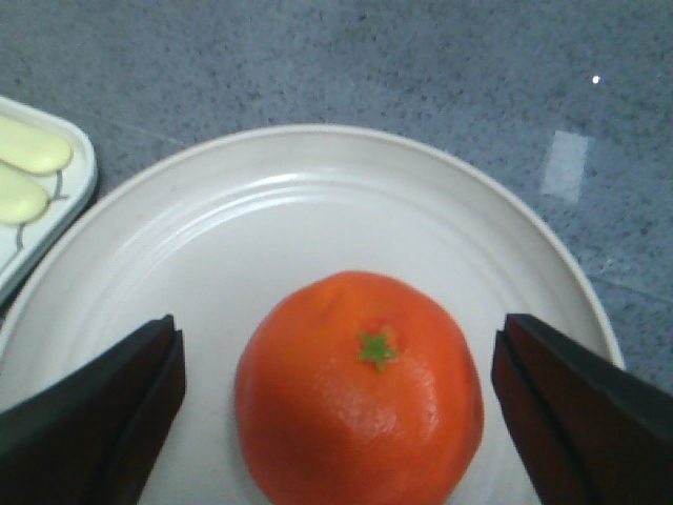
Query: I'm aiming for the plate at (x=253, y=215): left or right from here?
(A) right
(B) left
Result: B
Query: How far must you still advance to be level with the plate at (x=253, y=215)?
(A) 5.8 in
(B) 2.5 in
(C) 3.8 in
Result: C
